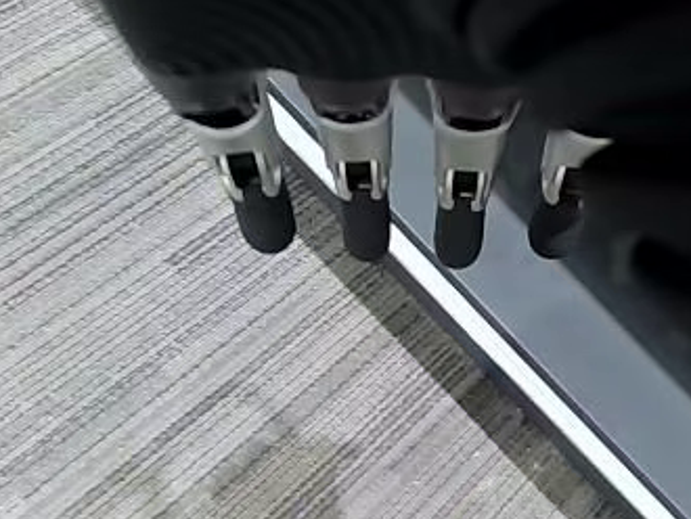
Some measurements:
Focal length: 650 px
the surface at (176, 243) distance to camera (cm) ... 61
distance camera to the surface at (49, 300) (cm) ... 59
camera range to the surface at (235, 329) (cm) ... 58
closest to lens, the surface at (254, 145) or the surface at (160, 373) ... surface at (254, 145)
farther object (the surface at (505, 457) | the surface at (49, 13)) ... surface at (49, 13)
3D distance between the surface at (505, 457) and the surface at (49, 13) (cm) ... 58
